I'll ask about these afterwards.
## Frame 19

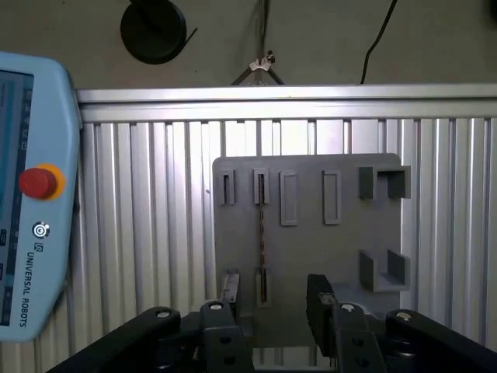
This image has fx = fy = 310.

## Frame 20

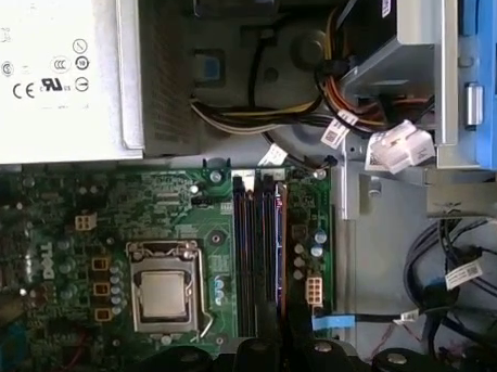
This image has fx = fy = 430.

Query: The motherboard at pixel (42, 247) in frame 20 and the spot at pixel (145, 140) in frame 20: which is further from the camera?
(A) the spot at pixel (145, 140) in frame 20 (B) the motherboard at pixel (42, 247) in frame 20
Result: B
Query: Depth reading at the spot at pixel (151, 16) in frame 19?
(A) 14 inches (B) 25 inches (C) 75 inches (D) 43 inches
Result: D
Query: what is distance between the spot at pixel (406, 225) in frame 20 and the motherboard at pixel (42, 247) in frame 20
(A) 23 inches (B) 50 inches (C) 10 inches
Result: C
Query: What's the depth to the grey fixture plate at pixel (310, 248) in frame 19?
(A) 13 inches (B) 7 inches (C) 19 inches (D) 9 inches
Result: A
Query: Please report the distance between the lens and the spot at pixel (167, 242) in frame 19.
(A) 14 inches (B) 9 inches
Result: A
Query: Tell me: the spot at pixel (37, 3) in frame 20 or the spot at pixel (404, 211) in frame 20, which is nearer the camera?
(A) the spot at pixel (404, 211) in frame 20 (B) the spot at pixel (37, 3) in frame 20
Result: B
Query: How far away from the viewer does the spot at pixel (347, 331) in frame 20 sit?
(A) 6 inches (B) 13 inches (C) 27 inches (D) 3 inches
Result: B
